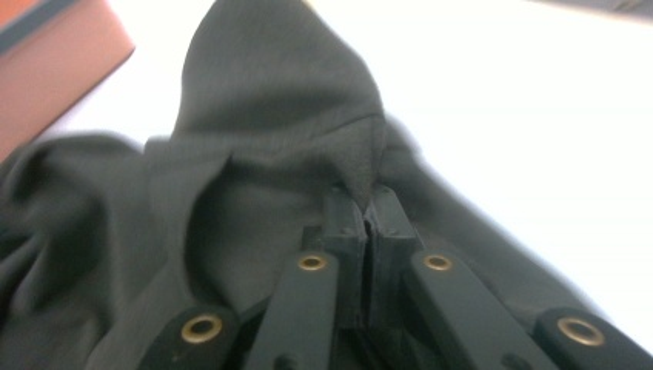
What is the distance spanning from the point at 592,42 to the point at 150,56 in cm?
46.3

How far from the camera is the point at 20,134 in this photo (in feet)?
1.07

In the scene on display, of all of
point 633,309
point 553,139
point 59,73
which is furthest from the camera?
point 59,73

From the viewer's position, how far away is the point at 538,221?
227mm

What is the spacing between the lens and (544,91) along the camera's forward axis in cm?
28.2

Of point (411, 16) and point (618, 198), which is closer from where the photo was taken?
point (618, 198)

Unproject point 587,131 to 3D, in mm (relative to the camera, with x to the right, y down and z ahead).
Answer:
(202, -41, 257)

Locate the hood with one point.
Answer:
[279, 70]

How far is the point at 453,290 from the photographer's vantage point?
6.4 cm

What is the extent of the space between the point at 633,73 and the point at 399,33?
20.2 centimetres

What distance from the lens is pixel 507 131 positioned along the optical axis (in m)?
0.27

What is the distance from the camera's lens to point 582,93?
27.5cm

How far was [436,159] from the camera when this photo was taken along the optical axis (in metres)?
0.26

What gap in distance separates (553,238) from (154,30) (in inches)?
18.12

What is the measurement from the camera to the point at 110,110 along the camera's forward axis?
13.47 inches

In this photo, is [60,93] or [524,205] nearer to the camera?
[524,205]

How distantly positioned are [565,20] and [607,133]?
16.3cm

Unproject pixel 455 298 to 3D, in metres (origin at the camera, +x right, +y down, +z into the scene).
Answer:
(0.024, 0.021, 0.061)
